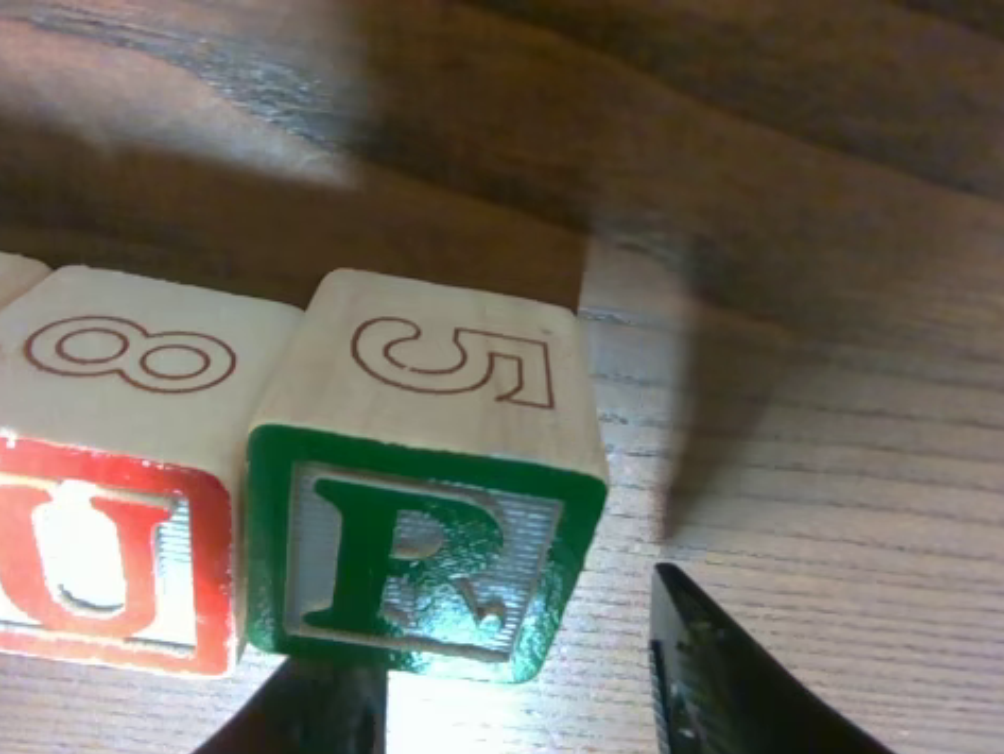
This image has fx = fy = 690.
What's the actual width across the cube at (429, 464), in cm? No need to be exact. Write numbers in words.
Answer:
three centimetres
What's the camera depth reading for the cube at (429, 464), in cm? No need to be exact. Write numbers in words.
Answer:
six centimetres
